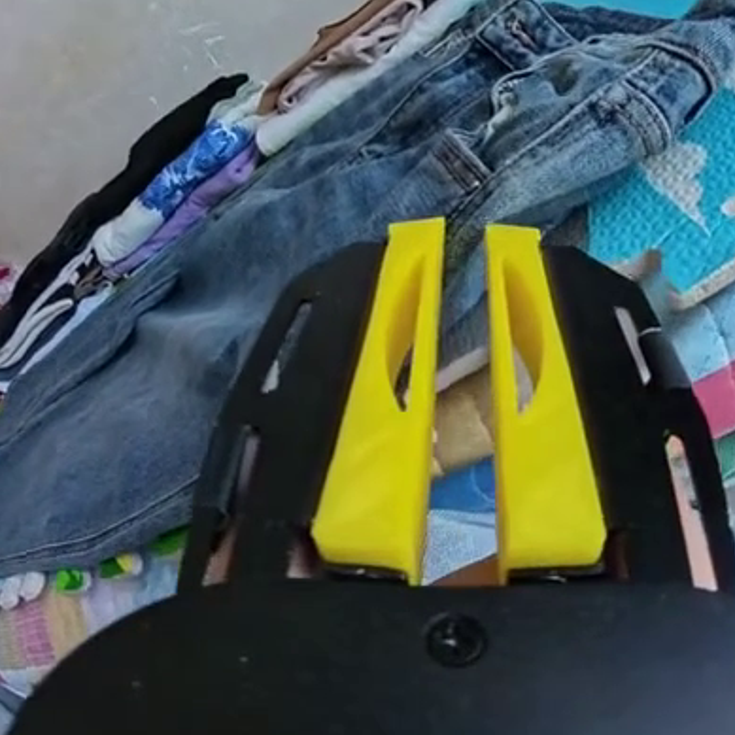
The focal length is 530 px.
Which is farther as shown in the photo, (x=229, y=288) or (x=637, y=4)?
(x=229, y=288)

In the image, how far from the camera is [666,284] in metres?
0.181

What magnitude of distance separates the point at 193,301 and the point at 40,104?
97.0 centimetres

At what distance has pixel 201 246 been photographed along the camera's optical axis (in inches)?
20.52

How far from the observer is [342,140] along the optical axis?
485 mm

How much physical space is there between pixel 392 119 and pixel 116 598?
42.9cm

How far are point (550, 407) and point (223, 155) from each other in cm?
82.9

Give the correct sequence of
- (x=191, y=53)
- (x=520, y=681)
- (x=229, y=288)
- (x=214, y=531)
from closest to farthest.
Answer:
(x=520, y=681)
(x=214, y=531)
(x=229, y=288)
(x=191, y=53)

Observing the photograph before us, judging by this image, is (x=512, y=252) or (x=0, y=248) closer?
(x=512, y=252)

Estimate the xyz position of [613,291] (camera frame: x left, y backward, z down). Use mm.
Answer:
(-44, -89, -12)

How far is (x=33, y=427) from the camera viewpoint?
0.710 meters

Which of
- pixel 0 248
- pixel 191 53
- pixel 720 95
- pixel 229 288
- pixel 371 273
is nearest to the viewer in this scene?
pixel 371 273

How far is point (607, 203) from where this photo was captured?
21.9cm

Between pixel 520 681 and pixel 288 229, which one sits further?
pixel 288 229

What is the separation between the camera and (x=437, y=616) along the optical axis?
0.179 ft

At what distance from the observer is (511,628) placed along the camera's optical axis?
2.07 inches

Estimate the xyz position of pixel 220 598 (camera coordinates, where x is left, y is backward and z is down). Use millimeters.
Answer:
(17, -59, 27)

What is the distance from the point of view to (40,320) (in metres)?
0.948

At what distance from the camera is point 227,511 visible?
0.240 ft

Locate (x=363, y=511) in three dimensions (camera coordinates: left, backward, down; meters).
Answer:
(0.001, -0.071, 0.019)

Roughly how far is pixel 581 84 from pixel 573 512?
0.212 meters

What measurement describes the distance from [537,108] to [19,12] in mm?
1300

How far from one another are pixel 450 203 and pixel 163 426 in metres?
0.296
